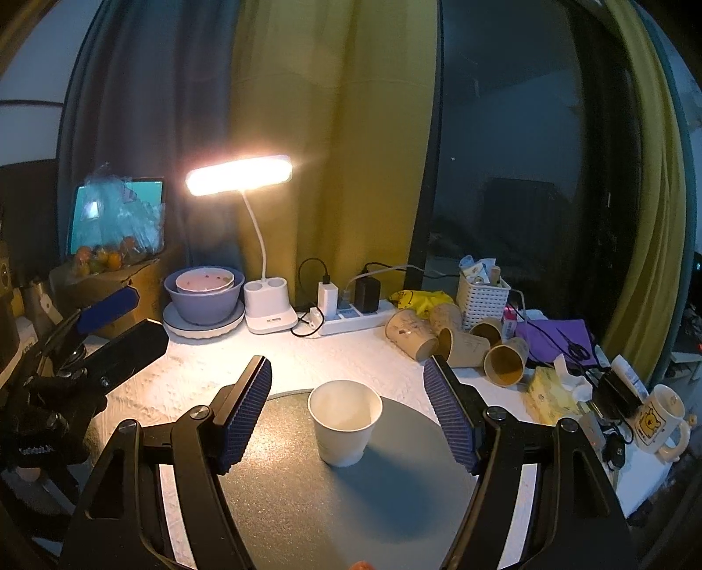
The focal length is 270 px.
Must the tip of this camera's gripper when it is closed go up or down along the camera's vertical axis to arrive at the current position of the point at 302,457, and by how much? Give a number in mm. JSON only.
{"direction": "down", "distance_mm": 158}

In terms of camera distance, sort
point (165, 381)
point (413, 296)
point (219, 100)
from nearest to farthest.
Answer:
point (165, 381), point (219, 100), point (413, 296)

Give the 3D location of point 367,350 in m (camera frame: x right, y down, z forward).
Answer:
(0.036, 0.121, 0.506)

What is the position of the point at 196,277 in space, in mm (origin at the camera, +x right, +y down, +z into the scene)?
(-329, -22, 522)

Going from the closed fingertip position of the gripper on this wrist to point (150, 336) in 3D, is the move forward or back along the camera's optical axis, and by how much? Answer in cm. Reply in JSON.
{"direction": "back", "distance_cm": 4.2}

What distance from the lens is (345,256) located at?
22.97 inches

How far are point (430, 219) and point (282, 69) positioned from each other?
0.479 meters

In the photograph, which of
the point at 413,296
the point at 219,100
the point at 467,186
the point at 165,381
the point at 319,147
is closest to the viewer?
the point at 165,381

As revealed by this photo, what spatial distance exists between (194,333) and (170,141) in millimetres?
433

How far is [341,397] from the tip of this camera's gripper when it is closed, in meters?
0.175

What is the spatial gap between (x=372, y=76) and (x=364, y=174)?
214mm

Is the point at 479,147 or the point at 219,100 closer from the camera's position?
the point at 219,100

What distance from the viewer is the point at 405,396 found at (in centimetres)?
38.5

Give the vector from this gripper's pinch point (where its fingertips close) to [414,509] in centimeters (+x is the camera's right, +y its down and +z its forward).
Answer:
(6.7, 19.3, 7.3)

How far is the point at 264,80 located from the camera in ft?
1.211

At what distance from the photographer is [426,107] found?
0.453 m

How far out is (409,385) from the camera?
41.1cm

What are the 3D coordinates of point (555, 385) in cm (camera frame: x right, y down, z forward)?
(33.4, 15.8, 31.8)

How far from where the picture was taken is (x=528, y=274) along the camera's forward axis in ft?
2.838

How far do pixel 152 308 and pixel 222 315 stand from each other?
0.154 m

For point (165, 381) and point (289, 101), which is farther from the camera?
point (289, 101)

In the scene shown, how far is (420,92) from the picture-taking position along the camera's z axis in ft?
1.424

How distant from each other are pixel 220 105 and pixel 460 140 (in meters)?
0.613

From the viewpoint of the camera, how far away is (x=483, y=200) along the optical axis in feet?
2.348

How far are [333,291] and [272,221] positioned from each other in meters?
0.187

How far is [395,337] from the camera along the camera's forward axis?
49.9cm

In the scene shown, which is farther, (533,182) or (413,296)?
(533,182)
